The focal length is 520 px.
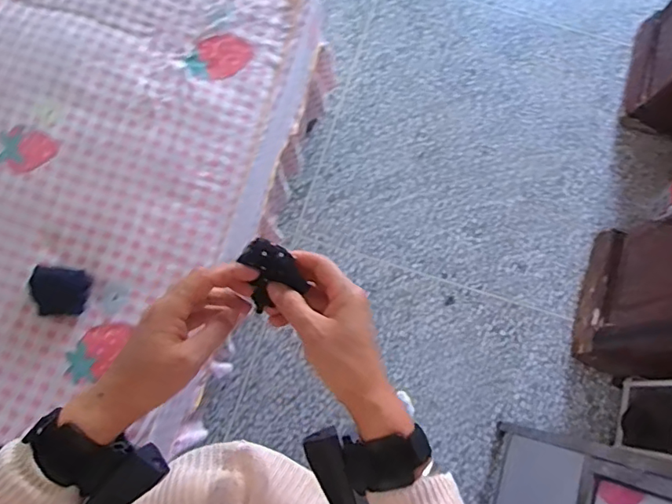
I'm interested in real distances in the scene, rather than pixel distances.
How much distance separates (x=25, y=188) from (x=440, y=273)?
3.369ft

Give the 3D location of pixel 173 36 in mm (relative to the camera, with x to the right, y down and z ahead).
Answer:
(-345, -457, 1114)

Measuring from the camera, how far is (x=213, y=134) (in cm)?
103.2

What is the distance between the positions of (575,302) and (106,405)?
53.57 inches

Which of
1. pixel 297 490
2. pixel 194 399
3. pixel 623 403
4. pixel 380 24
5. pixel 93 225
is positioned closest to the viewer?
pixel 297 490

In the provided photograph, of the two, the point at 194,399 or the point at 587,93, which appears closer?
the point at 194,399

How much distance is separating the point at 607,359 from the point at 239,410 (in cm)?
96.6

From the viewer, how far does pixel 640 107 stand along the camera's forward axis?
1524mm

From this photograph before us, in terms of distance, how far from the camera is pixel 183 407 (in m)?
1.08

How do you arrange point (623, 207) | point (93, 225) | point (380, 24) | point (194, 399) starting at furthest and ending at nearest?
1. point (380, 24)
2. point (623, 207)
3. point (194, 399)
4. point (93, 225)

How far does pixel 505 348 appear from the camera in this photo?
4.708ft

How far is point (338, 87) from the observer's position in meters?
1.64

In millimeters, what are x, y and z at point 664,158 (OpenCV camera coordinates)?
(1014, -287, 1611)

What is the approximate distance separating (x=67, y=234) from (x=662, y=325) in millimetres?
1271

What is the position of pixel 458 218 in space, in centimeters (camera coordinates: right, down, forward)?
(35.9, -9.7, 152.8)

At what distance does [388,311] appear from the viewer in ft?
4.80

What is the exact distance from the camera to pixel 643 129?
5.304 feet

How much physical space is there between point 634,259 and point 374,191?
71.1 cm

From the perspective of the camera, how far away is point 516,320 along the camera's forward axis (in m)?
1.46

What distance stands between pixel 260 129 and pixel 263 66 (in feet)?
0.46

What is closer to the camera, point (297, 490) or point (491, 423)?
point (297, 490)

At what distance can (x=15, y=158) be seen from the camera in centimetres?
104.6

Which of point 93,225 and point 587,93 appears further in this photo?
point 587,93
